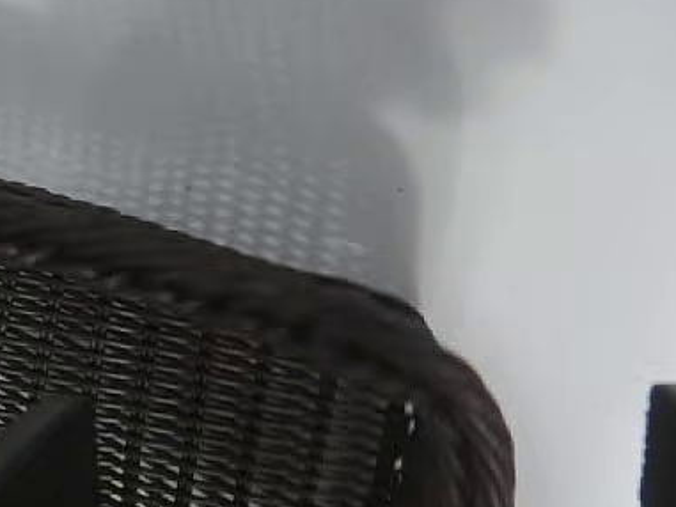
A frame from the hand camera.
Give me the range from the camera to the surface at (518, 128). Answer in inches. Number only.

12.6

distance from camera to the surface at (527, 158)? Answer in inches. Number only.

12.6

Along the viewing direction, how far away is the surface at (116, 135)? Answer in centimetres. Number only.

36.1

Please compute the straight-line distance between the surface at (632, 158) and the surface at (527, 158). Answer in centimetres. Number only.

3.5

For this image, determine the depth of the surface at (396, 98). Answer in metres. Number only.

0.332

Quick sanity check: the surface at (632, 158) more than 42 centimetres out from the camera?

No

